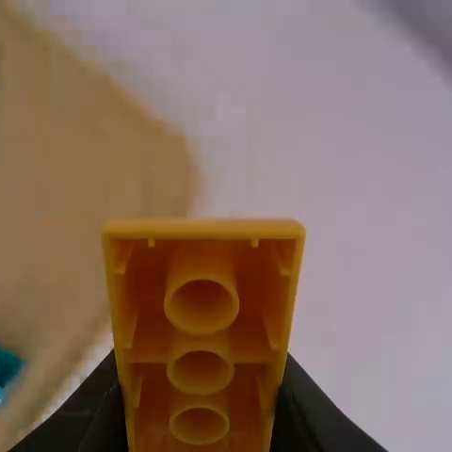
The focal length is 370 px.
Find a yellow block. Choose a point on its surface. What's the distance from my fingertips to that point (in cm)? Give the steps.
Where the fingertips would meet: at (195, 363), depth ≈ 9.5 cm
Yellow block: at (201, 333), depth ≈ 6.4 cm
Forward = object depth - fingertip depth = 6.4 - 9.5 = -3.1 cm
Right of the fingertips ≈ 0.1 cm
Down from the fingertips ≈ -1.6 cm
Straight-line distance = sqrt(forward^2 + right^2 + down^2) = sqrt((-3.1)^2 + 0.1^2 + (-1.6)^2) = 3.5 cm
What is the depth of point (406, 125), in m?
0.184
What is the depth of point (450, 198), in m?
0.190
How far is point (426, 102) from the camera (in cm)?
18.5
